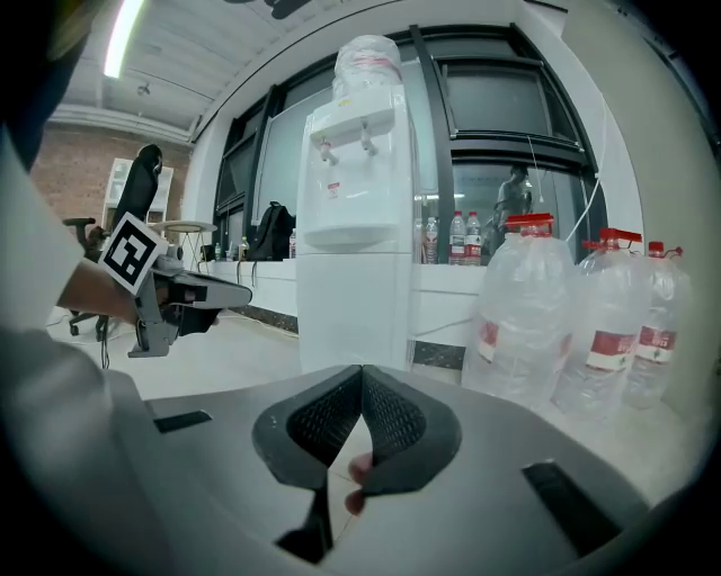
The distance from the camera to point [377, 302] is 36 cm.
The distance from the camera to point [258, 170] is 140 cm.
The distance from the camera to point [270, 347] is 71 cm.
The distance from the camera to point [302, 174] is 40 cm.
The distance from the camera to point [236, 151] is 158 cm.
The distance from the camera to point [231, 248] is 156 cm.
